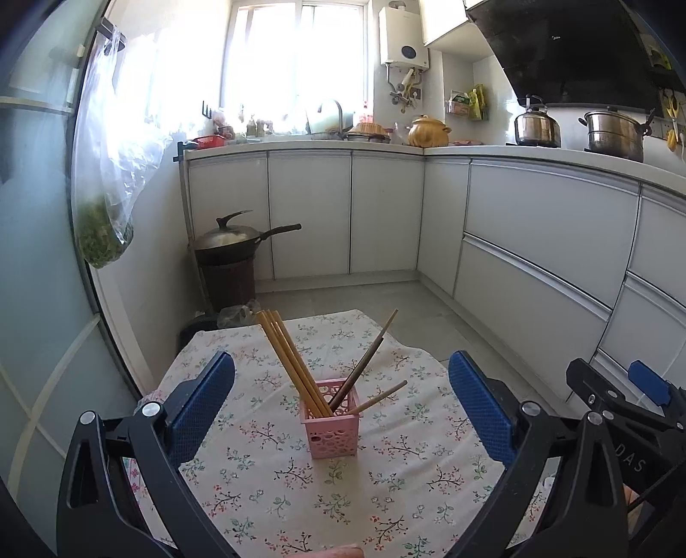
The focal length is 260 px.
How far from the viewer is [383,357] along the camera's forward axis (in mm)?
546

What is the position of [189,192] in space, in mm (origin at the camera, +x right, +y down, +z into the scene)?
(-750, -429, 1083)

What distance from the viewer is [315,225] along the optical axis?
1.31 metres

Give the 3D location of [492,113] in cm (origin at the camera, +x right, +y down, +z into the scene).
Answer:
(98.7, -110.1, 127.4)

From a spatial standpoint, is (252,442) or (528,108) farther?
(528,108)

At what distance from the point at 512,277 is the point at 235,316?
992 mm

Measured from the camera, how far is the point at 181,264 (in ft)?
3.32

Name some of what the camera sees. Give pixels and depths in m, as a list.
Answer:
- dark bin (230, 283): 1.039 m
- pink perforated holder (330, 423): 0.296 m
- floral tablecloth (266, 477): 0.291 m

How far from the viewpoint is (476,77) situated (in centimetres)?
128.3

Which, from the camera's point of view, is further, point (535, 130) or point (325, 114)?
point (325, 114)

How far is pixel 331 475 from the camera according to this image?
302 mm

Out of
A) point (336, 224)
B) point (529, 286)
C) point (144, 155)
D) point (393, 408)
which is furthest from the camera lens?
point (336, 224)

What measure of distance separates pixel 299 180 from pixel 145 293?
0.85 meters

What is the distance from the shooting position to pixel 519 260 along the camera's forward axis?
758 mm

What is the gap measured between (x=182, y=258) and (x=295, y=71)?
1.54 m

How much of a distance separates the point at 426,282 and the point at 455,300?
1.015 feet

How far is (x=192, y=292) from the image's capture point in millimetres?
1128

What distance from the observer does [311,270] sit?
55.60 inches
